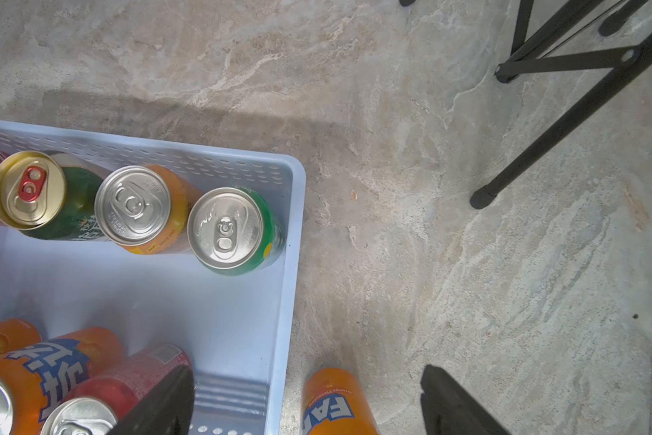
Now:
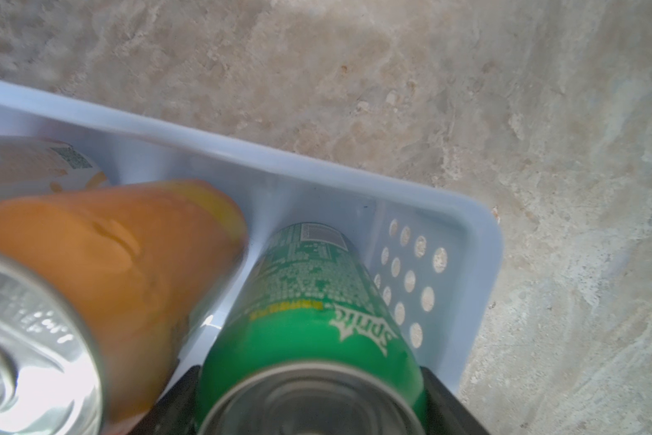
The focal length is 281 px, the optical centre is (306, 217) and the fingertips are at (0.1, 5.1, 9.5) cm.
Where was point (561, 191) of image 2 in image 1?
[385, 177]
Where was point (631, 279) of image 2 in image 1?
[441, 220]
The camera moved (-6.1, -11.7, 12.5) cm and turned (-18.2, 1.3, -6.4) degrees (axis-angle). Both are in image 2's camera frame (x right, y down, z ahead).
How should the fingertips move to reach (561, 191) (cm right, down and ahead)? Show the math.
Match in image 1: (385, 177)
Lens distortion: small
With the camera's turn undone = (385, 177) rotated by (18.2, -1.3, 6.4) degrees = (395, 89)
Parallax in x = 395 − 561 = -166 px
Pixels from centre = 395 − 306 = 89 px
Depth = (focal length × move right − pixels from centre × move ahead) ÷ parallax = (281 × (-6.1) − 89 × 12.5) ÷ (-166) = (-1714.1 − 1112.5) ÷ (-166) = -2826.6 ÷ (-166) = 17.0 cm
Right of the camera = (x − centre x) × depth ÷ focal length = (561 − 306) × 17.0 ÷ 281 = 15.4 cm
Down from the camera = (y − centre y) × depth ÷ focal length = (191 − 217) × 17.0 ÷ 281 = -1.6 cm
From the fingertips = (right, down, depth) − fingertips = (15.4, -1.6, 17.0) − (0.1, 5.1, 9.5) = (15.3, -6.7, 7.5) cm
Between the fingers? no
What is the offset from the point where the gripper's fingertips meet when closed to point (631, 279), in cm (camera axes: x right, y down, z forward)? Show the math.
Match in image 1: (441, 220)
Lens distortion: small
With the camera's turn undone = (441, 220) rotated by (18.2, -1.3, 6.4) degrees = (442, 144)
Parallax in x = 442 − 631 = -189 px
Pixels from centre = 442 − 306 = 136 px
Depth = (focal length × move right − pixels from centre × move ahead) ÷ parallax = (281 × (-6.1) − 136 × 12.5) ÷ (-189) = (-1714.1 − 1700) ÷ (-189) = -3414.1 ÷ (-189) = 18.1 cm
Right of the camera ≈ 21.0 cm
Down from the camera ≈ 3.6 cm
From the fingertips = (right, down, depth) − fingertips = (21.0, 3.6, 18.1) − (0.1, 5.1, 9.5) = (20.9, -1.5, 8.6) cm
Between the fingers? no
